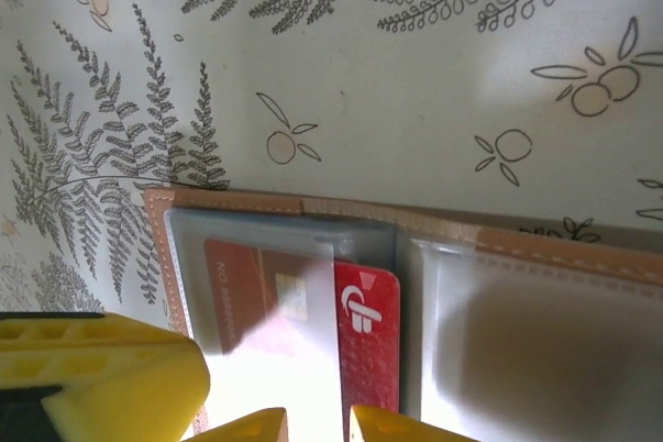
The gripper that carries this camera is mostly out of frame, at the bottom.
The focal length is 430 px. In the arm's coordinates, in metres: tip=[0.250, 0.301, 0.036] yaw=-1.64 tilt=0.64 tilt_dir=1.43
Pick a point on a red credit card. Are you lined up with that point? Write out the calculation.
Red credit card: pixel (366, 290)
Spot straight below the gripper: (348, 397)
Gap right in the image ≈ 0.004 m
Gap up in the image ≈ 0.030 m
Image right, in the arm's axes = (cos(yaw), sin(yaw)) = (cos(-1.64), sin(-1.64)) = (-0.069, -0.998)
Image up, in the arm's axes = (-sin(yaw), cos(yaw)) = (0.998, -0.069)
Move = gap right × image right + gap up × image up = 0.004 × (-0.069, -0.998) + 0.030 × (0.998, -0.069) = (0.030, -0.006) m
New position = tip + move = (0.250, 0.301) + (0.030, -0.006) = (0.280, 0.295) m
Length of the move = √(0.030² + (-0.006)²) = 0.031 m
Lined up (within 0.02 m)? 0.031 ≥ 0.02, so no
